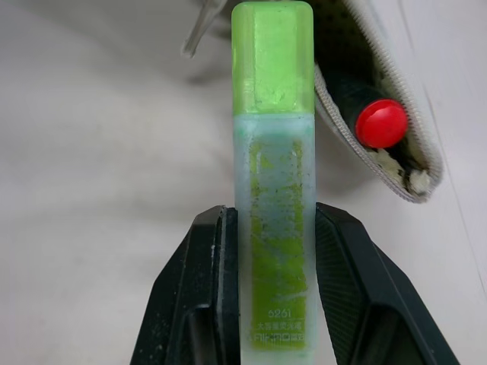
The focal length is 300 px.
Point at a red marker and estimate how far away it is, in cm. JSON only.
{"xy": [380, 122], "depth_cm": 13.9}
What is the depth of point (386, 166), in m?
0.155
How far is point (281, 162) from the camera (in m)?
0.088
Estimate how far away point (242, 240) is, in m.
0.088
